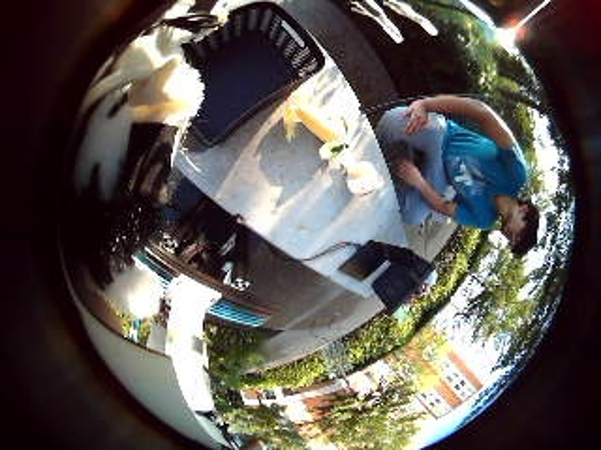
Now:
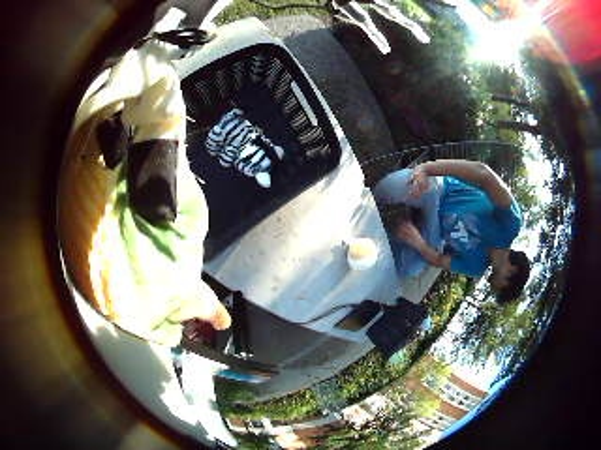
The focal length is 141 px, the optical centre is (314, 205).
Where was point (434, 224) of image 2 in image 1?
[438, 167]
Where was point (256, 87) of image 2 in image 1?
[253, 31]
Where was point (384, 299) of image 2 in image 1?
[388, 241]
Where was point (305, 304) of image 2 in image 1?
[306, 236]
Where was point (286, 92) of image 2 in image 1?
[277, 30]
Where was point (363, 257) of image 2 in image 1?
[362, 176]
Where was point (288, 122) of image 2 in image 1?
[280, 50]
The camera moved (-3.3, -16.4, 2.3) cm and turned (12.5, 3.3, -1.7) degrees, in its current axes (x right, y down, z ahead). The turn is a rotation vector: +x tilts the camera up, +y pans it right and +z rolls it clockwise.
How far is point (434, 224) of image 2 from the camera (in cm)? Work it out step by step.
Match in image 1: (438, 167)
Lens distortion: too large to triangulate
Depth ≈ 65.6 cm
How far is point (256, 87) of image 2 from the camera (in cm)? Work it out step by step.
Match in image 1: (253, 31)
Lens distortion: too large to triangulate
Depth ≈ 27.5 cm
